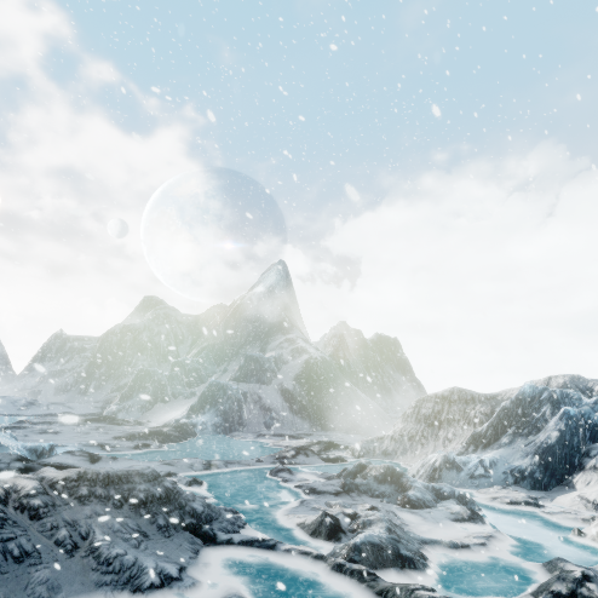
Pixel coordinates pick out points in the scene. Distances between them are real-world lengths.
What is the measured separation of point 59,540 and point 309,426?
40.8 m

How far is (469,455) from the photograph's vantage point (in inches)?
800

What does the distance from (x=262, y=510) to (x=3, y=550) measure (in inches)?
304

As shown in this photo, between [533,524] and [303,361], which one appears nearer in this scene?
[533,524]

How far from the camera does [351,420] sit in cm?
4870

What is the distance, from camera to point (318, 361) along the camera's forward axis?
54.6 meters

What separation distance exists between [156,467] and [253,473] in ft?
16.1

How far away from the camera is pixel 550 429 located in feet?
67.2

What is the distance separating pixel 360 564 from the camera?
7.90 metres

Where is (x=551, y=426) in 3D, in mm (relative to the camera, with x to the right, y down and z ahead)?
(12647, 6622, 20640)

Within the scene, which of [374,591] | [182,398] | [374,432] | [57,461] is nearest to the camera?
[374,591]

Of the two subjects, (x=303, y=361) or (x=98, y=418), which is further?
(x=303, y=361)

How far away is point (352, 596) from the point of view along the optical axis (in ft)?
23.2

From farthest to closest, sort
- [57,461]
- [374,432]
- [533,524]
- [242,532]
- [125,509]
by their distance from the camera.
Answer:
[374,432] > [57,461] > [533,524] > [242,532] > [125,509]

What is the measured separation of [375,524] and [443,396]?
69.3ft

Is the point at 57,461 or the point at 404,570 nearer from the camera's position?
the point at 404,570

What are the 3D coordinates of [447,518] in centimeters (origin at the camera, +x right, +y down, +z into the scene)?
(456, 695, 1231)

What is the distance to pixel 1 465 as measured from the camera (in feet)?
42.1

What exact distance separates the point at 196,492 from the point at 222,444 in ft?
65.9

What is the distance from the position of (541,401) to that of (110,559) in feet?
77.2

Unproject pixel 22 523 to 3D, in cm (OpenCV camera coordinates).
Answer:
(-551, 451, 706)

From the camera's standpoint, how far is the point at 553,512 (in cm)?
1400

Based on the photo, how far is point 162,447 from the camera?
26.1 meters
